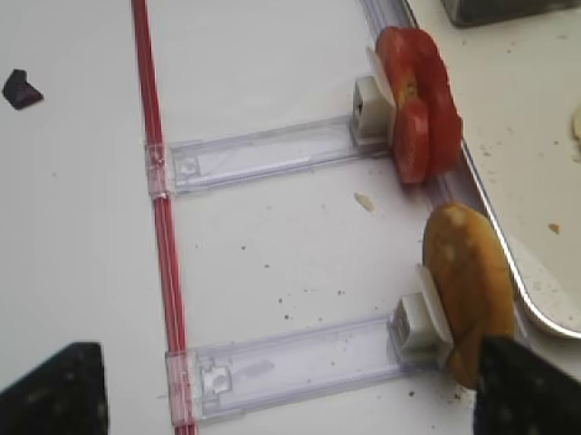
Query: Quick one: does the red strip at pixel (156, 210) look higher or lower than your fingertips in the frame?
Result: The red strip at pixel (156, 210) is higher in the frame.
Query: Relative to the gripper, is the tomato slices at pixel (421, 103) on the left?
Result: No
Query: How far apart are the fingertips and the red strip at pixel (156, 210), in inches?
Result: That's about 10.6in.
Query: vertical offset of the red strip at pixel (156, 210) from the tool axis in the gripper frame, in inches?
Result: It's 1.9in down.
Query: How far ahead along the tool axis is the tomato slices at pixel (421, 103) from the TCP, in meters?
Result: Still 0.231m.
